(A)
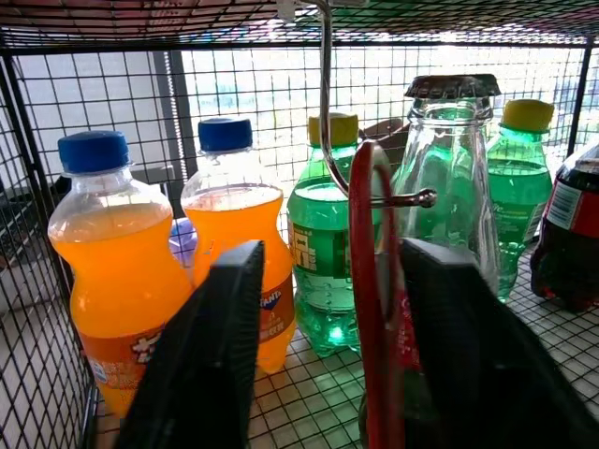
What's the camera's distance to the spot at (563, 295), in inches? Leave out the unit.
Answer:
12.1
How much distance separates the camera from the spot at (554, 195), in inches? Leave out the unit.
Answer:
11.7
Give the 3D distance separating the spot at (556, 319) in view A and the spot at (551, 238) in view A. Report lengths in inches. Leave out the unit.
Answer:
2.6
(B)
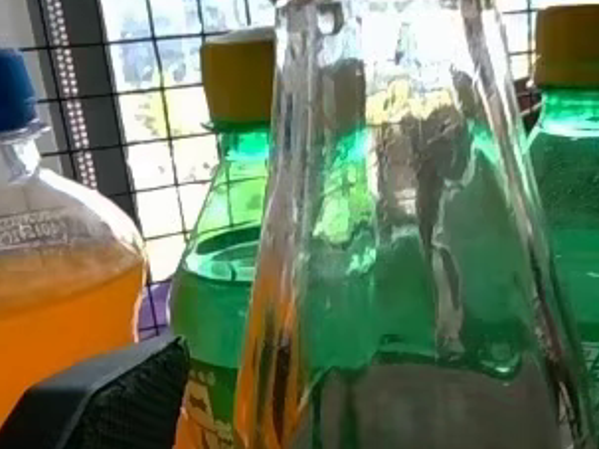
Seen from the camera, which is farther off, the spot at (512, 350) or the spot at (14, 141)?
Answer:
spot at (14, 141)
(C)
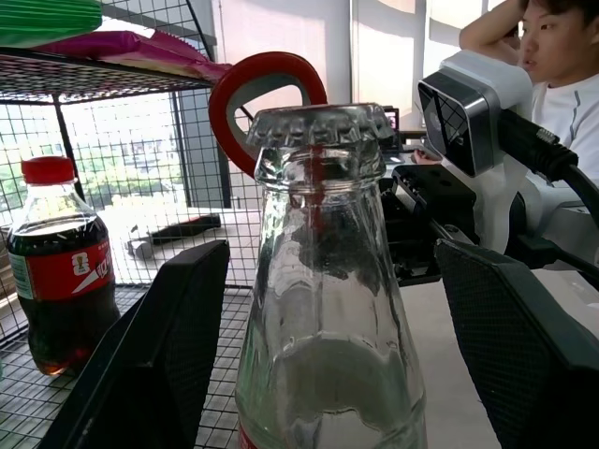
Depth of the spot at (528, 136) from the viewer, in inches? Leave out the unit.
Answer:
5.5
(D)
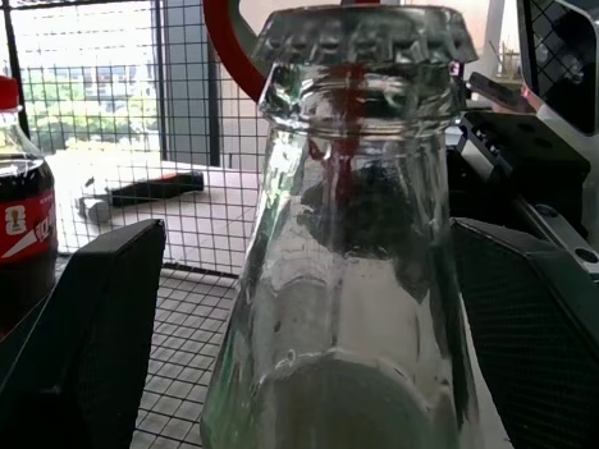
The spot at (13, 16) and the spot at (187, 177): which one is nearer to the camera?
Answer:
spot at (13, 16)
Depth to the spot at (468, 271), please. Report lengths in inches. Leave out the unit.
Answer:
3.8
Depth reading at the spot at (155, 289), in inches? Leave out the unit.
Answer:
3.8
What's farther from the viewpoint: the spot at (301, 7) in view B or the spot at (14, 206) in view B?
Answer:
spot at (14, 206) in view B
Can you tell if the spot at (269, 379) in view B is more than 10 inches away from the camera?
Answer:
no
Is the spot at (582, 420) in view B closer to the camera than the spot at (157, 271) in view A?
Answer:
yes
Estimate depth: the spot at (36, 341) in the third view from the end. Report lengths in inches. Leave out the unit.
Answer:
6.1
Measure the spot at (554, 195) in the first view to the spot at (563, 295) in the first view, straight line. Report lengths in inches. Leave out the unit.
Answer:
3.4
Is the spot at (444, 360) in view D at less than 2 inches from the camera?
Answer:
no
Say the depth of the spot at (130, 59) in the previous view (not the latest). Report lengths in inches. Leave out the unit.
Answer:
7.7
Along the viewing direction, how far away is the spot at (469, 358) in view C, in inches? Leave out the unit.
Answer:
3.4
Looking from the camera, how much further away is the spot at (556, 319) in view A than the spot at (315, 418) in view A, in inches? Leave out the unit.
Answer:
3.1
